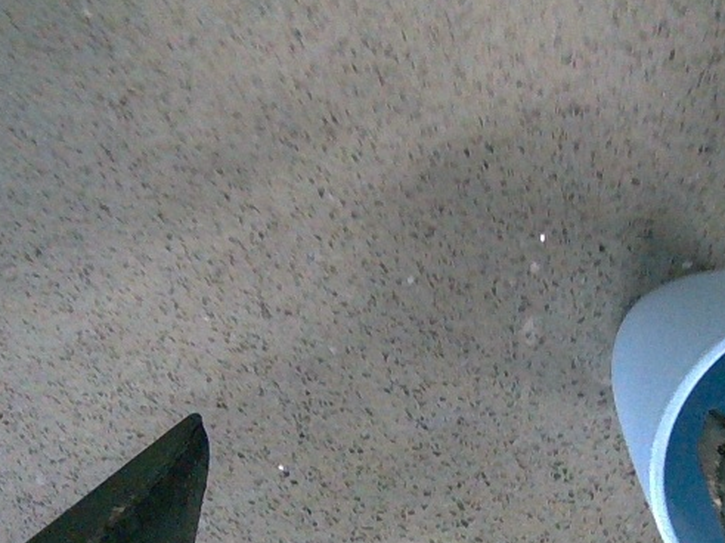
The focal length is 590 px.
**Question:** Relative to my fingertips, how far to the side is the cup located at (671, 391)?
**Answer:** About 1.9 in right, I think.

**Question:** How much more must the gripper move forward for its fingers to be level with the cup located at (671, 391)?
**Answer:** Roughly 0.7 in ahead of the tips.

